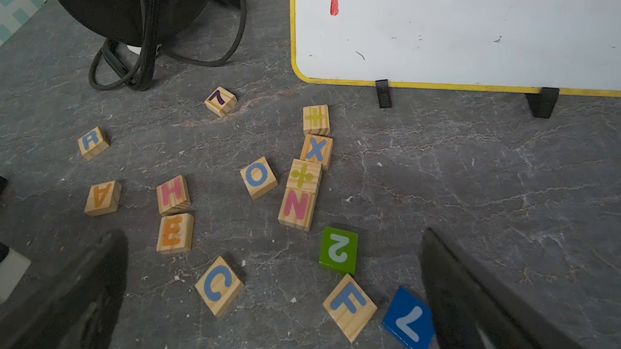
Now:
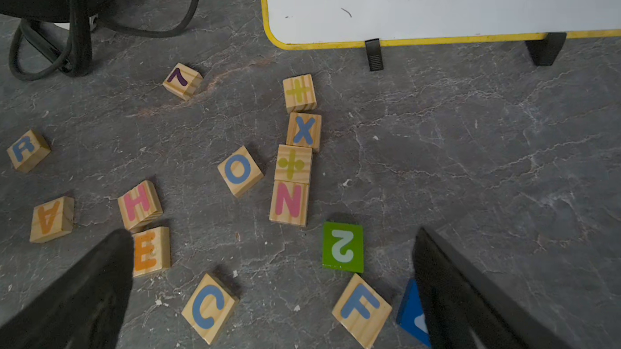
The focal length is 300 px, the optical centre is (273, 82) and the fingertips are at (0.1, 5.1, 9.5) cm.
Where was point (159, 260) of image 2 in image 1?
[183, 240]
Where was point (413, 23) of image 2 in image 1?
[419, 69]
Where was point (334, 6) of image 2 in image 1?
[350, 49]
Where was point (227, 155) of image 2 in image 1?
[249, 163]
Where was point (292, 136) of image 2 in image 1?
[306, 153]
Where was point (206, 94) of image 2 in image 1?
[238, 114]
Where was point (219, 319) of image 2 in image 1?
[225, 295]
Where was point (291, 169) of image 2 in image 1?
[301, 179]
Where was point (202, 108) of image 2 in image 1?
[233, 125]
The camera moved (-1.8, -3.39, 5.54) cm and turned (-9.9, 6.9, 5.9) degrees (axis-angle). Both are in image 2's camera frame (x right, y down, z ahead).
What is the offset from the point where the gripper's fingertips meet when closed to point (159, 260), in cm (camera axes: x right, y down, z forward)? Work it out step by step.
In image 1: (183, 240)
Lens distortion: small
Corrected for the turn = (183, 240) rotated by (9.9, -6.9, -5.9) degrees = (164, 193)
Parallax in y = 193 - 260 = -67 px
Pixels from centre = 193 - 82 = 111 px
Depth = (focal length · move down - pixels from centre · move ahead) / parallax = (300 · (-3.39) - 111 · 5.54) / (-67) = (-1017 - 614.94) / (-67) = -1631.94 / (-67) = 24.4 cm
Right of the camera ≈ -9.3 cm
Down from the camera ≈ 13.5 cm
Offset = (right, down, depth) - fingertips = (-9.3, 13.5, 24.4) - (0.1, 5.1, 9.5) = (-9.4, 8.4, 14.9) cm
Between the fingers? no
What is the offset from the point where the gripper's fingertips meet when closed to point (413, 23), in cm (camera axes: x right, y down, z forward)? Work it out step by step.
In image 1: (419, 69)
Lens distortion: small
Corrected for the turn = (419, 69) rotated by (9.9, -6.9, -5.9) degrees = (375, 5)
Parallax in x = 375 - 413 = -38 px
Pixels from centre = 375 - 273 = 102 px
Depth = (focal length · move right - pixels from centre · move ahead) / parallax = (300 · (-1.8) - 102 · 5.54) / (-38) = (-540 - 565.08) / (-38) = -1105.08 / (-38) = 29.1 cm
Right of the camera ≈ 13.6 cm
Down from the camera ≈ -5.3 cm
Offset = (right, down, depth) - fingertips = (13.6, -5.3, 29.1) - (0.1, 5.1, 9.5) = (13.5, -10.4, 19.6) cm
Between the fingers? no
